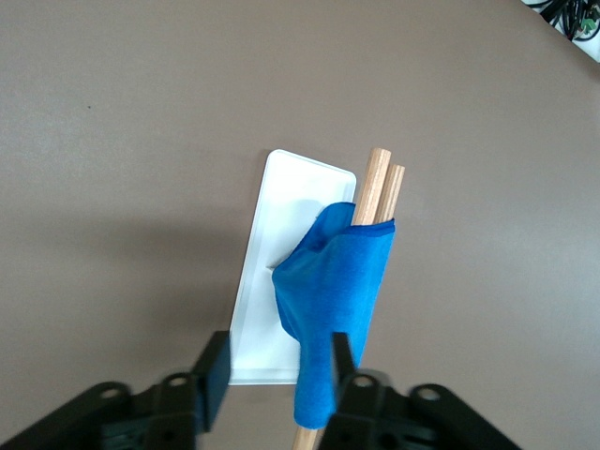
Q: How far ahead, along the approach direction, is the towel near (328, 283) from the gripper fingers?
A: about 10.9 cm
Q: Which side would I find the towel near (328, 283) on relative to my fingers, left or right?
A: right
